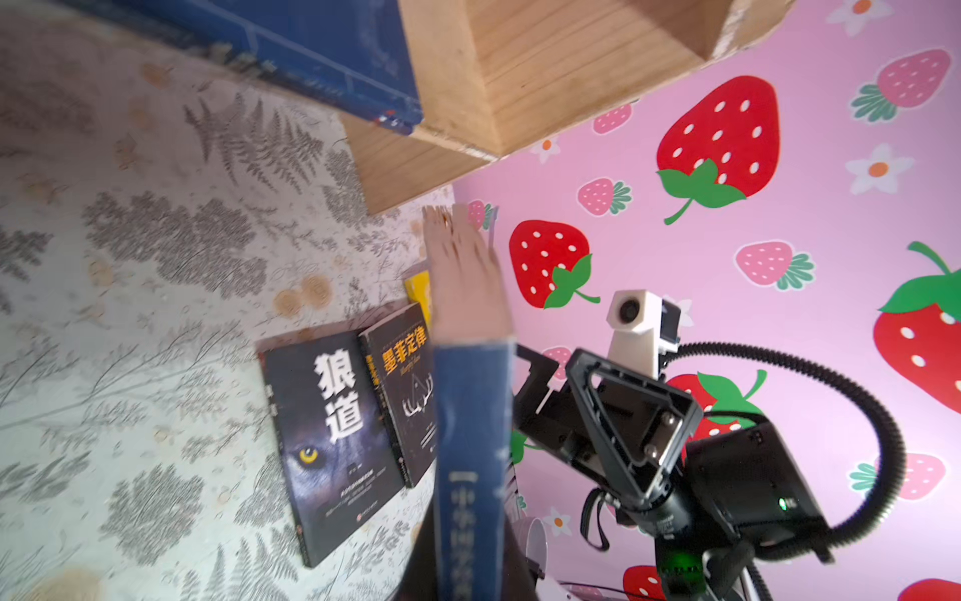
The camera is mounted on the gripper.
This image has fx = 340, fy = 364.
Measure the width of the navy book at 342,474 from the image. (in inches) approx. 5.1 inches
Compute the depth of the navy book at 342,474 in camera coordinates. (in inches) approx. 14.6 inches
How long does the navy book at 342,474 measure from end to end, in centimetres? approx. 20.4 centimetres
